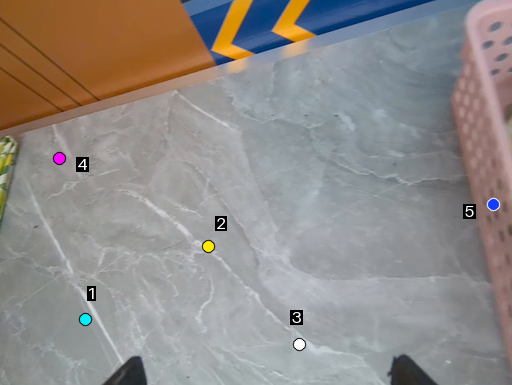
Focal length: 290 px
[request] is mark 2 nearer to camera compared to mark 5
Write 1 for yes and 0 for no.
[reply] 0
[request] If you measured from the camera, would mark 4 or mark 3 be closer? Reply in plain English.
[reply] Mark 3 is closer.
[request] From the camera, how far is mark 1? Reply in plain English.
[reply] It's roughly 323 millimetres from the lens.
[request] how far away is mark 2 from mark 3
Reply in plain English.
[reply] About 125 millimetres apart.
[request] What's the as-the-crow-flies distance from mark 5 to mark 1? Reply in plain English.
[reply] About 392 millimetres, straight-line.
